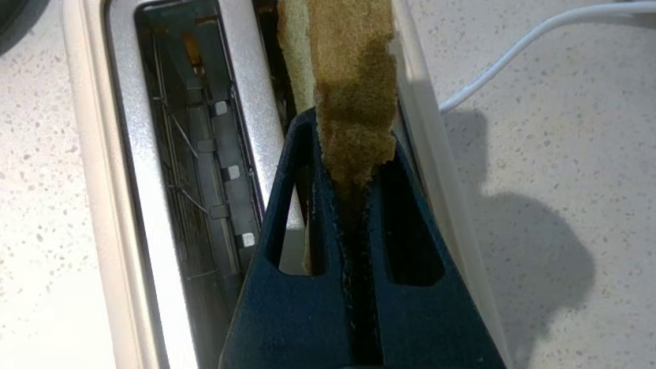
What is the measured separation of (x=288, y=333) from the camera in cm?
7.7

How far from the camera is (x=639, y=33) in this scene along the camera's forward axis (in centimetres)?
38.3

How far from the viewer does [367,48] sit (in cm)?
8.7

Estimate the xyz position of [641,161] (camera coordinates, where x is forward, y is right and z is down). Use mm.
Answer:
(368, 217, -17)

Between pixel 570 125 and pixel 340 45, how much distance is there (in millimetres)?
323

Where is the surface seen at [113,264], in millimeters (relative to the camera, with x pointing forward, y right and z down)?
(156, -67, 25)

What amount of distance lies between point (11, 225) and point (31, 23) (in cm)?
13.4

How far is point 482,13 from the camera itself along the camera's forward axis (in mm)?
367

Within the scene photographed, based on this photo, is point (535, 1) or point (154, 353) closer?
point (154, 353)

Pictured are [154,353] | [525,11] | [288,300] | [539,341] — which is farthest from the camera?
[525,11]

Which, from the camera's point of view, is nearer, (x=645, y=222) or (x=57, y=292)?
(x=57, y=292)

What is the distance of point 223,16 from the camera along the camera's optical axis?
6.92 inches

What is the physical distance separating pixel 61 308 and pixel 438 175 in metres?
0.250

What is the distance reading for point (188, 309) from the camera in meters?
0.160

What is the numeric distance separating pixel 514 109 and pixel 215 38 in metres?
0.248

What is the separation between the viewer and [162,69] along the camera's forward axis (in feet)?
0.564

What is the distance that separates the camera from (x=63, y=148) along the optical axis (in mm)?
313

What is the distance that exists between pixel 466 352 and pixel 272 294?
3.0 centimetres

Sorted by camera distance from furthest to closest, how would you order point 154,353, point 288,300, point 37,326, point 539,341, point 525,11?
1. point 525,11
2. point 539,341
3. point 37,326
4. point 154,353
5. point 288,300

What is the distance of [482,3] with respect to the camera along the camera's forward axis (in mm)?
368

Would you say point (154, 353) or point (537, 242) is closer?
point (154, 353)

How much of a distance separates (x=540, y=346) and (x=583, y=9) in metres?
0.229

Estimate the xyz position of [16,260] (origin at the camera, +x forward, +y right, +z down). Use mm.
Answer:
(301, -192, 47)
